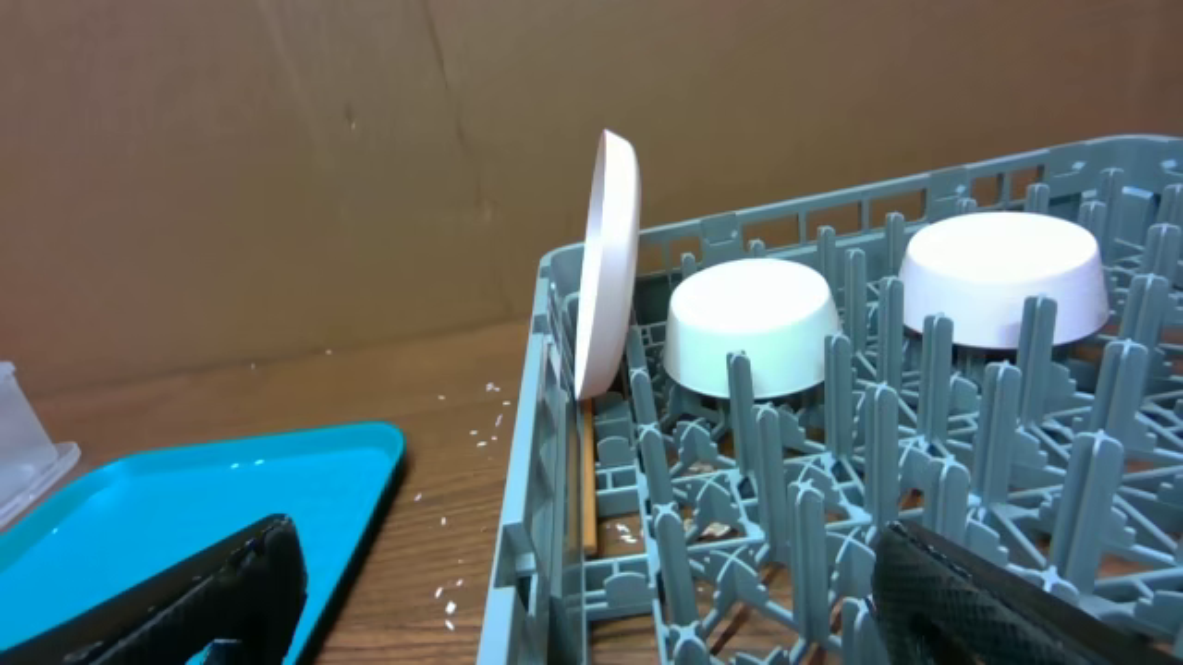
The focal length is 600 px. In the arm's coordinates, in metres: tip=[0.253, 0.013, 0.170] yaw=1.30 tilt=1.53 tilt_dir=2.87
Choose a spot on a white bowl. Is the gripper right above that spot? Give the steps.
White bowl: pixel (753, 307)
Going straight down, the gripper lands: below the picture
Error right in the picture ≈ 0.081 m
Error up in the picture ≈ 0.254 m
Picture right, in the arm's axes = (cos(yaw), sin(yaw)) = (cos(1.30), sin(1.30)) = (0.267, 0.964)
Picture up, in the arm's axes = (-sin(yaw), cos(yaw)) = (-0.964, 0.267)
Move = error right · picture right + error up · picture up = 0.081 · (0.267, 0.964) + 0.254 · (-0.964, 0.267) = (-0.223, 0.146) m
Target = tip + move = (0.253, 0.013) + (-0.223, 0.146) = (0.030, 0.159) m
Distance to move = √((-0.223)² + 0.146²) = 0.267 m
Lined up (within 0.02 m)? 0.267 ≥ 0.02, so no
